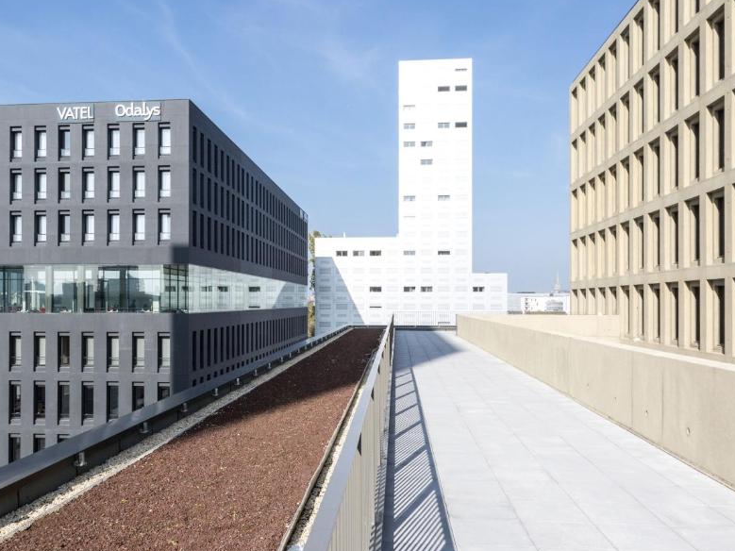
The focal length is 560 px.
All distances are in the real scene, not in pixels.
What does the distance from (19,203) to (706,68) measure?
38772 mm

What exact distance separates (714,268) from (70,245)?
3531cm

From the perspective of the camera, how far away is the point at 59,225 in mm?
35964

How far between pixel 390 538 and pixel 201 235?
34879 mm

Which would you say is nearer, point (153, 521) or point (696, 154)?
point (153, 521)

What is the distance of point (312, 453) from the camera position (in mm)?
10166

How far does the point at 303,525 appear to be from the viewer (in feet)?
22.9

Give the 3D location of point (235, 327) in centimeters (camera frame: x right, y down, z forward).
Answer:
(-1081, 427, 4504)

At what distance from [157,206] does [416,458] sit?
31.0 metres

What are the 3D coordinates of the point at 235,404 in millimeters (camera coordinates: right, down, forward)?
(-3676, 3573, 15298)

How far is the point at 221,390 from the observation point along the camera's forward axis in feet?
55.2

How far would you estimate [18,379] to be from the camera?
34397 millimetres

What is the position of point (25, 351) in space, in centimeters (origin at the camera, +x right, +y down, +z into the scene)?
(-2166, 480, 3406)

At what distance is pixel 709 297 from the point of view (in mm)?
22865

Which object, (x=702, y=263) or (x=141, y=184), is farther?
(x=141, y=184)

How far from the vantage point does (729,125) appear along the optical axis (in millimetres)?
21007

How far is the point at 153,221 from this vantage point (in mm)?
35876

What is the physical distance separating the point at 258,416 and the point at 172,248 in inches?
980

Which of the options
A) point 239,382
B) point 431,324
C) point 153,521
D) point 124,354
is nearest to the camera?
point 153,521

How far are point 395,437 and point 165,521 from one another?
550cm

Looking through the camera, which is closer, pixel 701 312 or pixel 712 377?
pixel 712 377

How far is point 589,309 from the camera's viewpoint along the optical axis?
37348 millimetres

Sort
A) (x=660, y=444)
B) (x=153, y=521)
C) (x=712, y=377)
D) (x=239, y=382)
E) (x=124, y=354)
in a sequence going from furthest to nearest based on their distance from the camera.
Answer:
(x=124, y=354), (x=239, y=382), (x=660, y=444), (x=712, y=377), (x=153, y=521)
